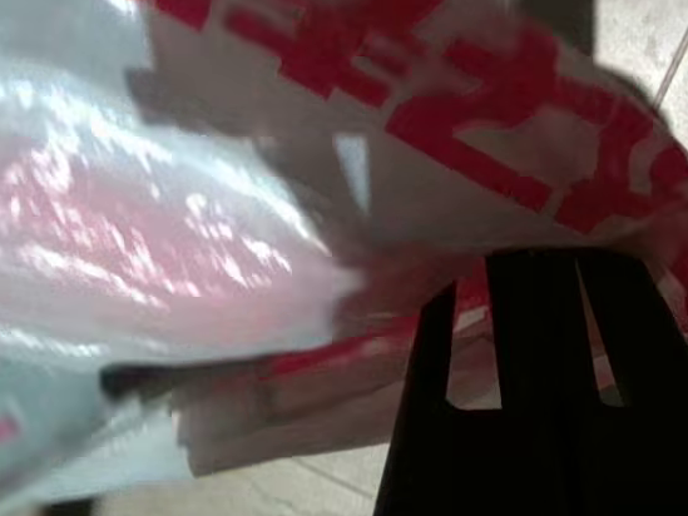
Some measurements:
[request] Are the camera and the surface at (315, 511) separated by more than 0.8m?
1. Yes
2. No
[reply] 2. No
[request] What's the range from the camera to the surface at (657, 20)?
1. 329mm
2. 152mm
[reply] 1. 329mm
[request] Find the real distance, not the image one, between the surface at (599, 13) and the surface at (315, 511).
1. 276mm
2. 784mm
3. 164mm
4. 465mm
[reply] 1. 276mm
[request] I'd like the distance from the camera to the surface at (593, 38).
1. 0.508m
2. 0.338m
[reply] 2. 0.338m
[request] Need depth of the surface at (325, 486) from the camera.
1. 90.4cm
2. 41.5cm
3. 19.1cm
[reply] 2. 41.5cm
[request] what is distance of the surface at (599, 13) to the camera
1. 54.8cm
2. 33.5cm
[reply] 2. 33.5cm
